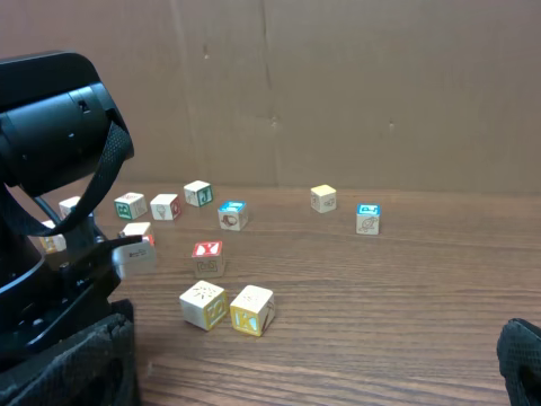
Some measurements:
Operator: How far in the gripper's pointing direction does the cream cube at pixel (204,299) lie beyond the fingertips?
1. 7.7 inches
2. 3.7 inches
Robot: 1
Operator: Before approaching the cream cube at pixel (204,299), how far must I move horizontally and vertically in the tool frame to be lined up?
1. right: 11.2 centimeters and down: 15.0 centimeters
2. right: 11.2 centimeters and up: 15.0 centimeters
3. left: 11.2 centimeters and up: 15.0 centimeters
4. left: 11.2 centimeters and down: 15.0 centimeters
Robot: 4
